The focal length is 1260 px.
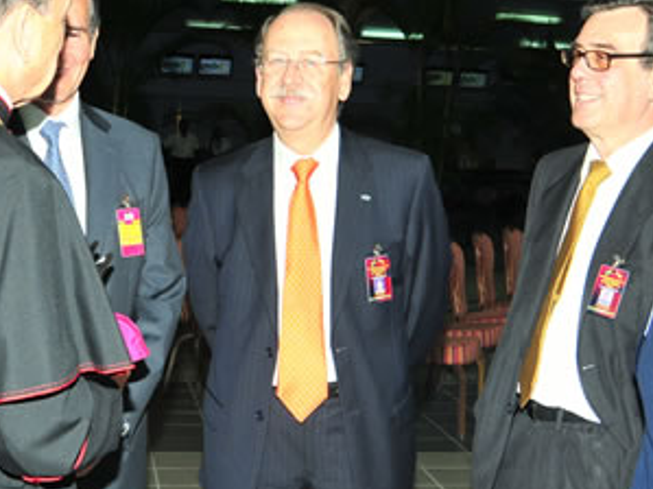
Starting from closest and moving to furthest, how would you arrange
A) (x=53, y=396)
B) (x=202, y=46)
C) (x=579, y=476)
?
(x=53, y=396) < (x=579, y=476) < (x=202, y=46)

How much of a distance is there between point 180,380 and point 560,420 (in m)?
6.45

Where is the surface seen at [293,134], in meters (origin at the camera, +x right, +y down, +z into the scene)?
(-0.08, -0.26, 3.04)

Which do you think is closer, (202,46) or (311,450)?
(311,450)

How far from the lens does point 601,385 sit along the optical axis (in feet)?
8.85

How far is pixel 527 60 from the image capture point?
49.6 feet

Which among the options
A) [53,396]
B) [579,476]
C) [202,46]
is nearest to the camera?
[53,396]

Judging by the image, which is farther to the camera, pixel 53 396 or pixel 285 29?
pixel 285 29

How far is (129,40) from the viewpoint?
43.9ft

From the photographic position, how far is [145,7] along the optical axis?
13359mm

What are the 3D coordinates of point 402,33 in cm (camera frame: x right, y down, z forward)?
(85, -235, 1450)

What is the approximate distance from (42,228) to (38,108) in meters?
1.06

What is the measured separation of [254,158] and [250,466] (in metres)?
0.76

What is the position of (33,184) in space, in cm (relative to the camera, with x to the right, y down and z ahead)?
(-43, -9, 185)

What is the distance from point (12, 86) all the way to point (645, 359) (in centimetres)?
115

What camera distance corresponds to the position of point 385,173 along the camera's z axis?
10.3ft

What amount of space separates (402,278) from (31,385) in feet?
4.84

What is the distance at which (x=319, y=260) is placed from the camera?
306 cm

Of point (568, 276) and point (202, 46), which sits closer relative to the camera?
point (568, 276)

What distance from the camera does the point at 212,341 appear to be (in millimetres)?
3141

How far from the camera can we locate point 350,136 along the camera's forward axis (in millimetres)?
3123

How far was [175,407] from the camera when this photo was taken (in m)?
8.24

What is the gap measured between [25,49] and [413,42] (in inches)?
506
